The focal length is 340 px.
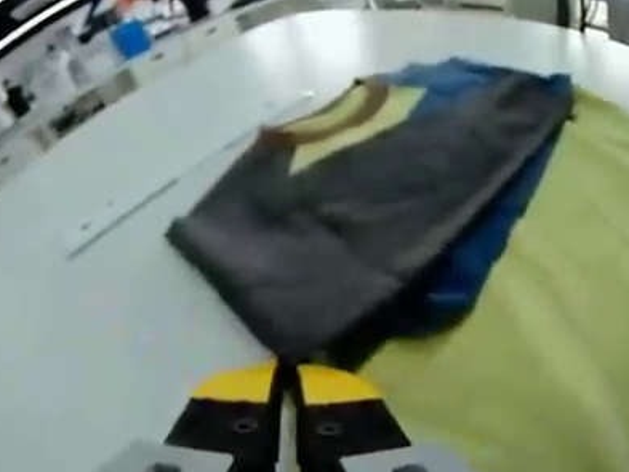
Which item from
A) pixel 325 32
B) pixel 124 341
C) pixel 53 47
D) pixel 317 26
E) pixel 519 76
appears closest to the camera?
pixel 124 341

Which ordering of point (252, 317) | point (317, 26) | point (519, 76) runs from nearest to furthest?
point (252, 317) → point (519, 76) → point (317, 26)

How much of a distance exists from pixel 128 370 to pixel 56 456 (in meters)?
0.071

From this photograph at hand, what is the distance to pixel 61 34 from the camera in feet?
12.664

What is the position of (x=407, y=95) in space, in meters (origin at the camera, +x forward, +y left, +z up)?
(0.273, -0.083, 0.122)

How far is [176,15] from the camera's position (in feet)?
12.209

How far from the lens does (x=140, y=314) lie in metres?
0.174

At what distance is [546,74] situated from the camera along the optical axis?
10.30 inches

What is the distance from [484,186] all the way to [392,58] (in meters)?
0.275

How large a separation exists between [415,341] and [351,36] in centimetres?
52.6

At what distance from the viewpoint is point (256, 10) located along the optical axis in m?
2.274

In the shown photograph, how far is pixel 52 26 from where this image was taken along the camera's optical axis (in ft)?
12.088

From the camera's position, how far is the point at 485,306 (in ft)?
0.415

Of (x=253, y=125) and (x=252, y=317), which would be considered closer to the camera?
(x=252, y=317)

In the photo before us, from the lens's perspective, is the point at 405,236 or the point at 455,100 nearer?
the point at 405,236

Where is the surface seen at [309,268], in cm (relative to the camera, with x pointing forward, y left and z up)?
(15.8, 0.2, -1.5)

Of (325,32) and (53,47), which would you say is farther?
(53,47)

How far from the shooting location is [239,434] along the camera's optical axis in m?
0.070

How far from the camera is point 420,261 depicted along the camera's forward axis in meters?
0.143

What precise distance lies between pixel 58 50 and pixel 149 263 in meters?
6.268

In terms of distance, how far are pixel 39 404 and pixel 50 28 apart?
668.2 cm

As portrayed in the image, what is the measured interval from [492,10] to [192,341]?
487.2cm

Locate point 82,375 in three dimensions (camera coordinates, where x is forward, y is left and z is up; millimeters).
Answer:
(148, 129, -81)
